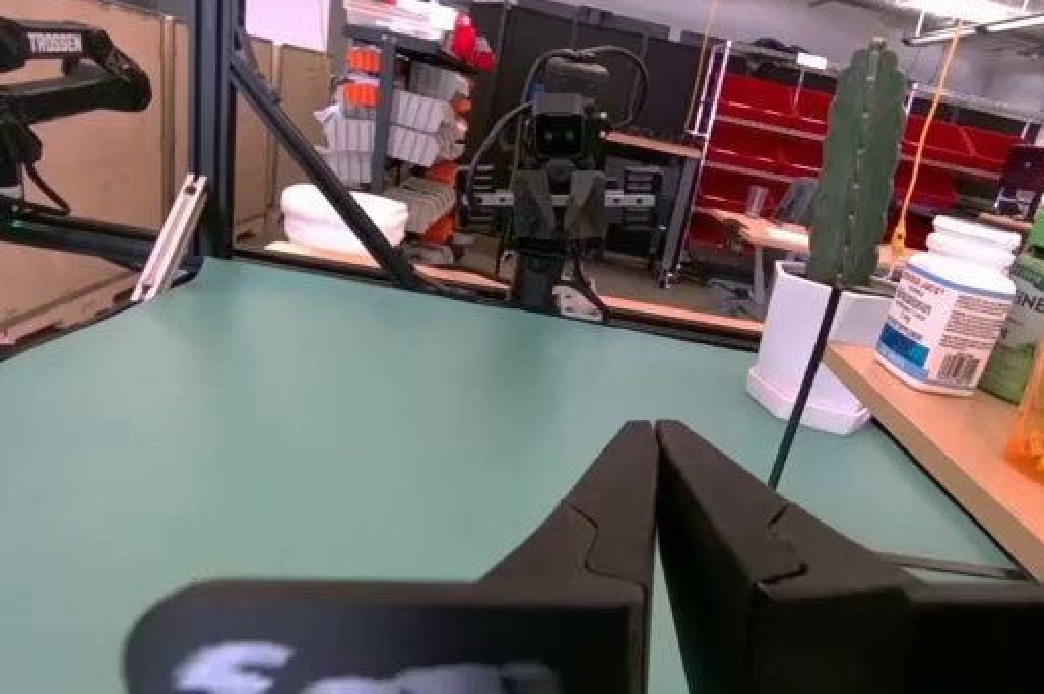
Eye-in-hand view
Guess the length of the bottle at pixel 953,299. I need it in centimeters. Leave out the unit. 8.3
So how far away from us is the bottle at pixel 953,299 in this picture, in centimeters? Leave out the unit. 31.5
